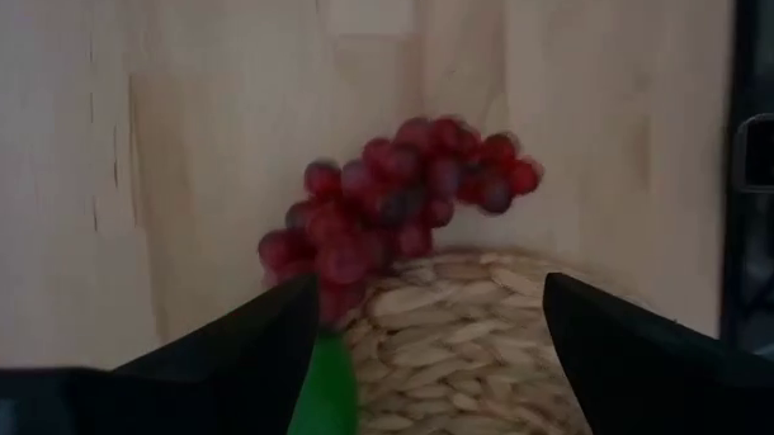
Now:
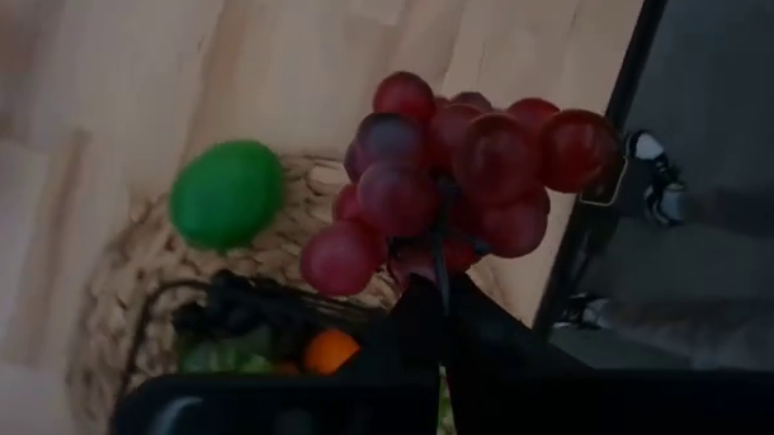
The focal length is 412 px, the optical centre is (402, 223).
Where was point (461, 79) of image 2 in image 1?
[529, 81]
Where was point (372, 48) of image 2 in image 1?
[389, 83]
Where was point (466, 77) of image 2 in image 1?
[535, 76]
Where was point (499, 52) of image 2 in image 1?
[567, 22]
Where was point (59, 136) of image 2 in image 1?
out of view
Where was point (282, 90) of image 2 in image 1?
[278, 199]
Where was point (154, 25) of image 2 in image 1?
[29, 177]
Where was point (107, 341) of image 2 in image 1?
out of view
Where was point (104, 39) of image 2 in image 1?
out of view
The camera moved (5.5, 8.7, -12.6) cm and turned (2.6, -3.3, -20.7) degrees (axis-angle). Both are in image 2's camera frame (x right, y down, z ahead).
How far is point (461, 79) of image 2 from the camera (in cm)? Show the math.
Same point in image 1: (529, 81)
Lens distortion: small
With the camera's turn undone = (529, 81) rotated by (-2.6, 3.3, 20.7) degrees = (593, 157)
Parallax in x = 593 - 461 = 132 px
Pixels from centre = 593 - 402 = 191 px
Depth = (focal length * move right - pixels from centre * move ahead) / parallax = (412 * 5.5 - 191 * (-12.6)) / 132 = (2266 - (-2406.6)) / 132 = 4672.6 / 132 = 35.4 cm
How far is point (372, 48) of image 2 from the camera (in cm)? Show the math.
Same point in image 1: (389, 83)
Lens distortion: small
With the camera's turn undone = (389, 83) rotated by (-2.6, 3.3, 20.7) degrees = (459, 111)
Parallax in x = 459 - 372 = 87 px
Pixels from centre = 459 - 402 = 57 px
Depth = (focal length * move right - pixels from centre * move ahead) / parallax = (412 * 5.5 - 57 * (-12.6)) / 87 = (2266 - (-718.2)) / 87 = 2984.2 / 87 = 34.3 cm
